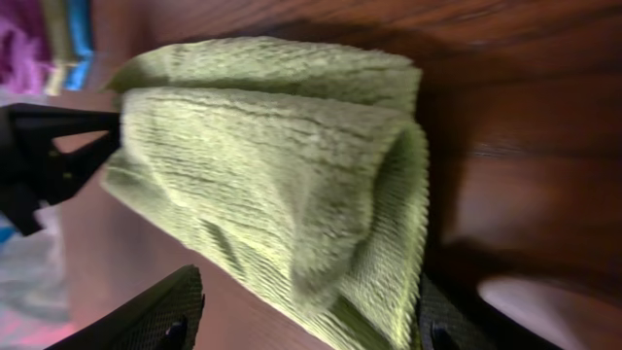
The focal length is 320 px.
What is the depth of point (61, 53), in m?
0.376
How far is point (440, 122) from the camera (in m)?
0.089
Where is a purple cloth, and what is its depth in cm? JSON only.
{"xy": [26, 64], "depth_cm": 37.3}
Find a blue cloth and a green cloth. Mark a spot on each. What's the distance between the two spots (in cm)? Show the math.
Blue cloth: at (79, 16), depth ~ 37.3 cm
Green cloth: at (268, 163), depth ~ 10.2 cm
Offset in the image plane ~ 32.0 cm
Depth offset = 37.3 - 10.2 = 27.1 cm
Distance = sqrt(offset in the image plane**2 + depth offset**2) = sqrt(32.0**2 + 27.1**2) = 41.9 cm
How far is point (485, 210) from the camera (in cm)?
8.2
